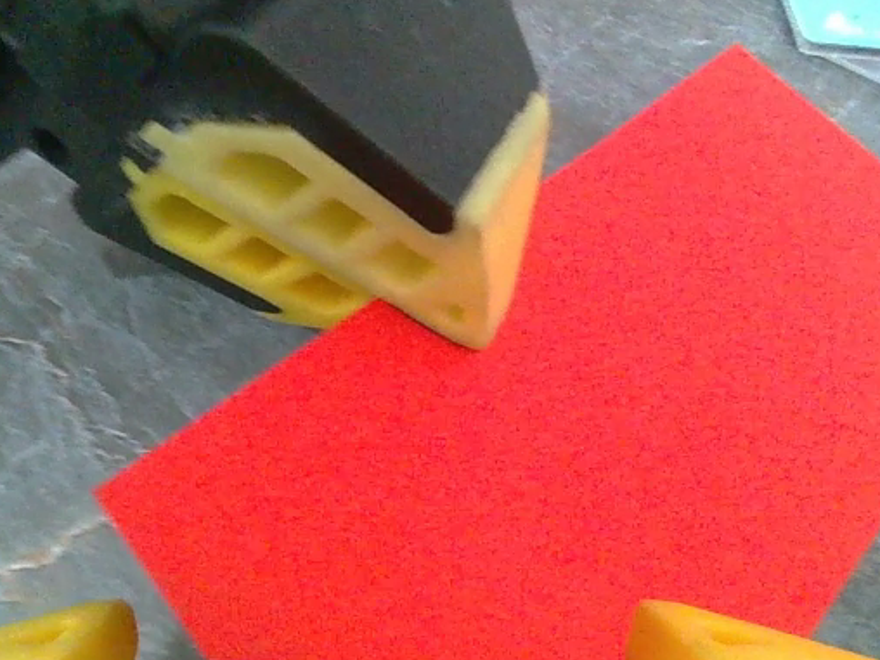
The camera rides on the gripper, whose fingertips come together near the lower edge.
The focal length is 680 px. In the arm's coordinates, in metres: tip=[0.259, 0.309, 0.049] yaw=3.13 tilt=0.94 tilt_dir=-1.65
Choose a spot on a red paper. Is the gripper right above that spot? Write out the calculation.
Red paper: pixel (407, 541)
Spot straight below the gripper: (379, 641)
Error right in the image ~ 0.005 m
Error up in the image ~ 0.015 m
Image right, in the arm's axes = (cos(yaw), sin(yaw)) = (cos(3.13), sin(3.13)) = (-1.000, 0.012)
Image up, in the arm's axes = (-sin(yaw), cos(yaw)) = (-0.012, -1.000)
Move = error right * image right + error up * image up = 0.005 * (-1.000, 0.012) + 0.015 * (-0.012, -1.000) = (-0.005, -0.015) m
Target = tip + move = (0.259, 0.309) + (-0.005, -0.015) = (0.254, 0.294) m
Length of the move = sqrt((-0.005)**2 + (-0.015)**2) = 0.016 m
Lined up (within 0.02 m)? 0.016 < 0.02, so yes
